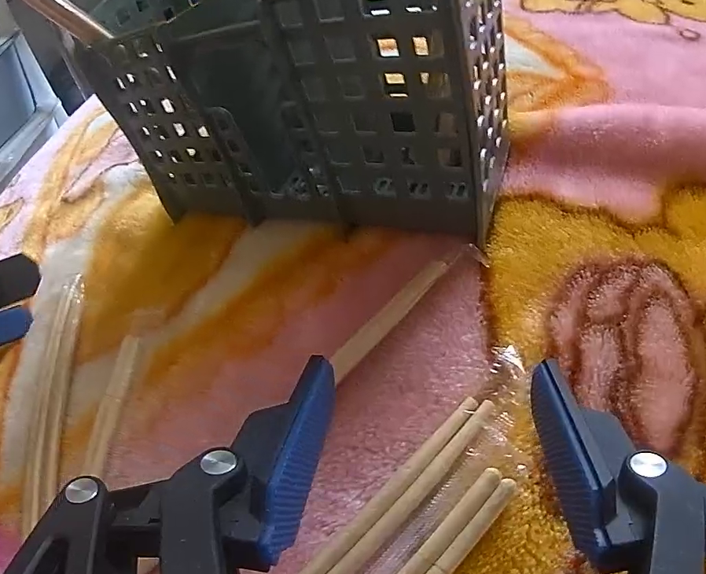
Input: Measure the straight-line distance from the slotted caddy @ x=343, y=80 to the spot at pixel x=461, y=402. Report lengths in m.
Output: 0.11 m
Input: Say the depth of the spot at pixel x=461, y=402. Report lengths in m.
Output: 0.14 m
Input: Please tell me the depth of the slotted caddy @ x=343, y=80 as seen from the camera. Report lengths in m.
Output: 0.15 m
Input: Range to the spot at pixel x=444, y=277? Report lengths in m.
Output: 0.18 m
